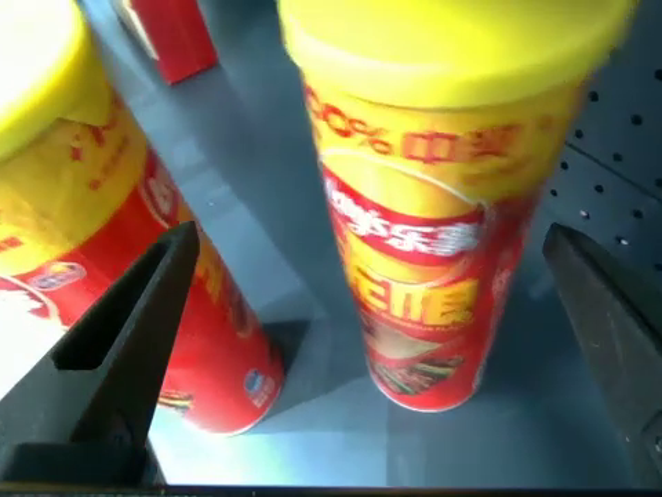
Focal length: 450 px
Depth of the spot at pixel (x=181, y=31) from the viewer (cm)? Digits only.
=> 42.3
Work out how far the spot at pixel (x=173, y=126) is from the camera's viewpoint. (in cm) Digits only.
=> 42.3
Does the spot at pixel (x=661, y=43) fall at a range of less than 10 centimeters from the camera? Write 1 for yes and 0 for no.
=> 0
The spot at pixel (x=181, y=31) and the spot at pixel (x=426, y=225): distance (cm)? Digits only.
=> 40.3
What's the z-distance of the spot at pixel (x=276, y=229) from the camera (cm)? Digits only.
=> 33.8
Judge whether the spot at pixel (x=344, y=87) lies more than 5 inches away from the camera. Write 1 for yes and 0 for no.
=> 0
